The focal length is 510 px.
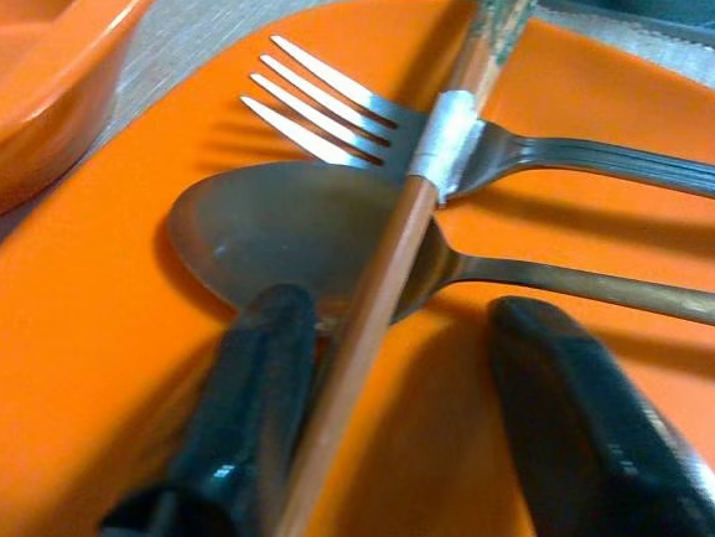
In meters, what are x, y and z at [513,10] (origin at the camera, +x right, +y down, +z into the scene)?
(0.040, -0.065, 0.127)

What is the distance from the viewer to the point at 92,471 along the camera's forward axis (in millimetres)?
94

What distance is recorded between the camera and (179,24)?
172mm

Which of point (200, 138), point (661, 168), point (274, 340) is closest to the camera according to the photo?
point (274, 340)

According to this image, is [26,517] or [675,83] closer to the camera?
[26,517]

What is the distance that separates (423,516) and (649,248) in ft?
0.229

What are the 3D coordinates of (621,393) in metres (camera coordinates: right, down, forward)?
(0.035, 0.017, 0.066)

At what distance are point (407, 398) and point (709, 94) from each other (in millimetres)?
96

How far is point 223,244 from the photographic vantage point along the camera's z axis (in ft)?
0.361

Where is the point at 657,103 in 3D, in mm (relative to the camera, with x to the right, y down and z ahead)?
(69, -38, 116)

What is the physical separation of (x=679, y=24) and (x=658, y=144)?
57 millimetres

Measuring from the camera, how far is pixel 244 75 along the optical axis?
133mm

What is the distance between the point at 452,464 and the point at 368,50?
0.335 feet

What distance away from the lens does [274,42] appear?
13.5cm

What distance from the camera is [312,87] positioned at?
0.129 m

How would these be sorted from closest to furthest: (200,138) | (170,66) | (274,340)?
(274,340), (200,138), (170,66)

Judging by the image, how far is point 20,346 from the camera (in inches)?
4.15

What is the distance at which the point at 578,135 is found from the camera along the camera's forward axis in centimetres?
11.7

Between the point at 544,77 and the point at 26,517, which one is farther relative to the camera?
the point at 544,77

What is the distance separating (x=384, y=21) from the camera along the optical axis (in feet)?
0.436

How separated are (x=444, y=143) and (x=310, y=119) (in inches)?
1.36

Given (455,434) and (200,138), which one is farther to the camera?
(200,138)
